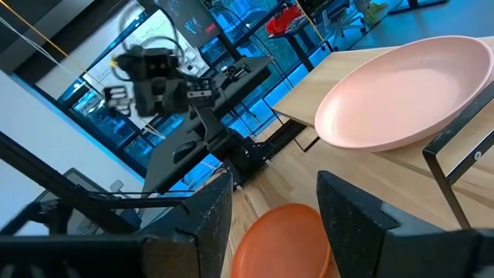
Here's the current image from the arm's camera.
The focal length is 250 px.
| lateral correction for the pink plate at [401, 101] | Right |
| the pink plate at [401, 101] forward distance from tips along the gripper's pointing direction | 7.9 inches |
